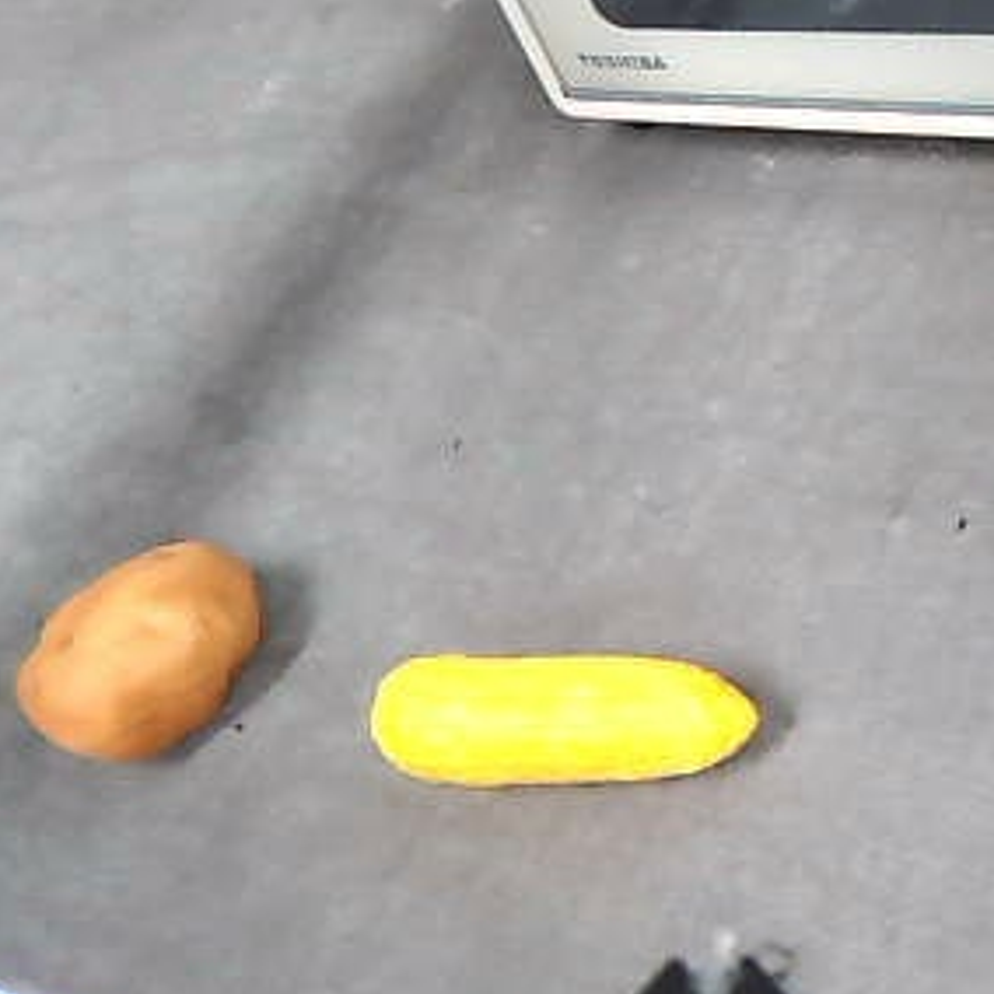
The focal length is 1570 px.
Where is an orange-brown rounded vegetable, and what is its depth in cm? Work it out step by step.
Pixel: (134, 663)
Endpoints: (37, 726), (253, 583)
Span in the image = sqrt((253 - 37)^2 + (726 - 583)^2) = 259 px
Actual span ≈ 9.1 cm
Depth = focal length * actual span / span in the image = 1570 * 9.1 / 259 = 55.2 cm
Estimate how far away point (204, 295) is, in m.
0.732
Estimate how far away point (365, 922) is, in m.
0.537
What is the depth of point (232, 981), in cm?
54.2
